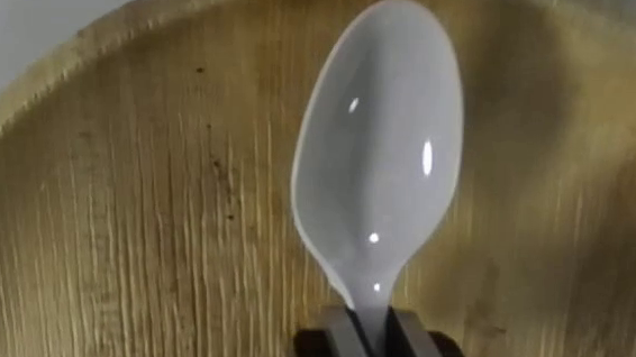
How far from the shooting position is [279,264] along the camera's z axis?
201 mm

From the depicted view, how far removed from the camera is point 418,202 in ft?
0.56

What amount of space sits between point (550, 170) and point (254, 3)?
8.7cm

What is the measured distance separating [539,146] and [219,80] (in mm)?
84

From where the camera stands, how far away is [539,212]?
20.8 centimetres

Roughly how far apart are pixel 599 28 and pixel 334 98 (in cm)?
6.5

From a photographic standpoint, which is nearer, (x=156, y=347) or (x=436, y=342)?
(x=436, y=342)

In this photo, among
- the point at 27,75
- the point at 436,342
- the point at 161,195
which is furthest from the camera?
the point at 161,195

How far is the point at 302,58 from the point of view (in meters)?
0.20

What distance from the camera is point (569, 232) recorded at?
0.21 m

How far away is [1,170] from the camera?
0.18m

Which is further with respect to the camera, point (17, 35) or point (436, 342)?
point (17, 35)

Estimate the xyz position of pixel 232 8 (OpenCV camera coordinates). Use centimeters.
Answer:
(-2.1, -3.9, 18.4)

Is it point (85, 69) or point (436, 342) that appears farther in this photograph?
point (85, 69)

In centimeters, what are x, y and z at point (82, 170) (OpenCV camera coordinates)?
(-6.1, -0.2, 19.5)

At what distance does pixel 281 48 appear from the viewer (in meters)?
0.20

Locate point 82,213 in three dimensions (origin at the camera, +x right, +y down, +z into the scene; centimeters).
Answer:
(-6.2, 0.9, 19.6)

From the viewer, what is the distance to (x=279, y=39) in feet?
0.64

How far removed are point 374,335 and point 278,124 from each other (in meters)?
0.07

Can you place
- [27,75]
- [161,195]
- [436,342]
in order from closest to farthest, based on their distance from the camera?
[436,342]
[27,75]
[161,195]

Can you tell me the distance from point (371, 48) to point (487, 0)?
0.113 ft

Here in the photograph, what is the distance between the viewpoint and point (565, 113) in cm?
20.6
